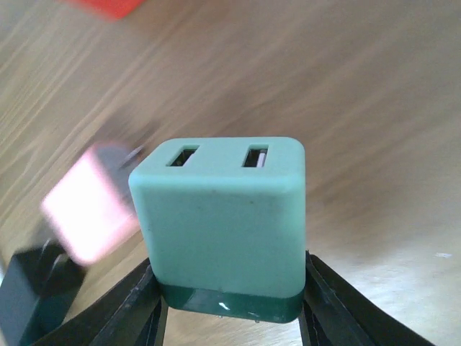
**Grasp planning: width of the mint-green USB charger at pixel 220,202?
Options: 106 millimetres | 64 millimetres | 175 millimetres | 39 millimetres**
39 millimetres

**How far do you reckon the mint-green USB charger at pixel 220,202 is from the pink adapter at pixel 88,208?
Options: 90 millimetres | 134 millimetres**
90 millimetres

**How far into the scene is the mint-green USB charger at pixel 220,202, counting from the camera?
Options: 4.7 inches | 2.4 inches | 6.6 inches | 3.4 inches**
2.4 inches

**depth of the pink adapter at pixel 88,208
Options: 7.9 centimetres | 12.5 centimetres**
12.5 centimetres

